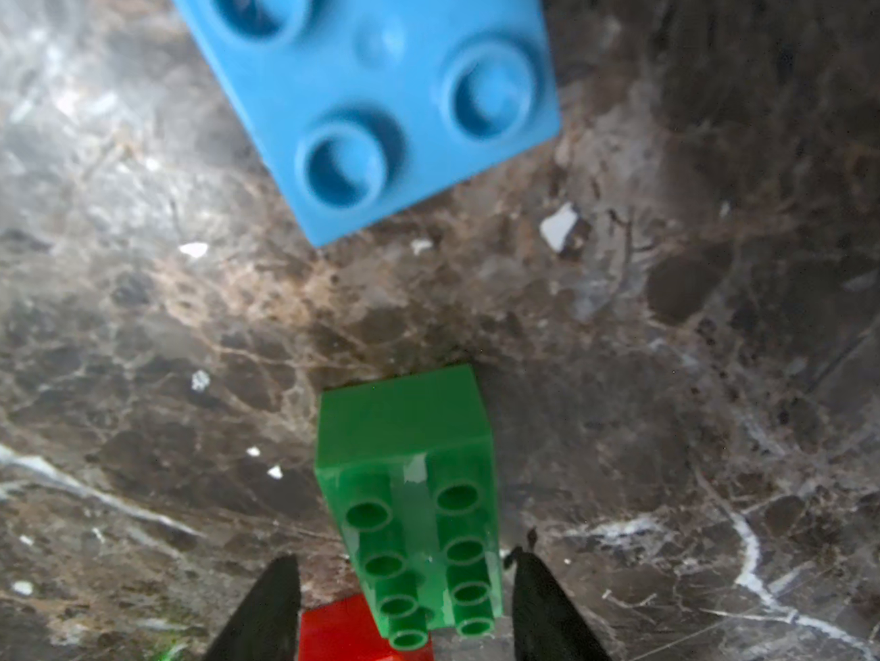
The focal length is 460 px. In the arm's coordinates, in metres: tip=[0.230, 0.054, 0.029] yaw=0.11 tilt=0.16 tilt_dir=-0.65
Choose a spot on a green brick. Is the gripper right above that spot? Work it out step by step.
Green brick: at (405, 439)
Going straight down, the gripper lands at: (399, 579)
Offset right in the image ≈ 0.002 m
Offset up in the image ≈ 0.034 m
Image right, in the arm's axes = (cos(yaw), sin(yaw)) = (cos(0.11), sin(0.11)) = (0.994, 0.110)
Image up, in the arm's axes = (-sin(yaw), cos(yaw)) = (-0.110, 0.994)
Move = offset right × image right + offset up × image up = 0.002 × (0.994, 0.110) + 0.034 × (-0.110, 0.994) = (-0.002, 0.034) m
Goal = tip + move = (0.230, 0.054) + (-0.002, 0.034) = (0.228, 0.088) m
Distance to move = √((-0.002)² + 0.034²) = 0.034 m
Lined up (within 0.02 m)? 0.034 ≥ 0.02, so no
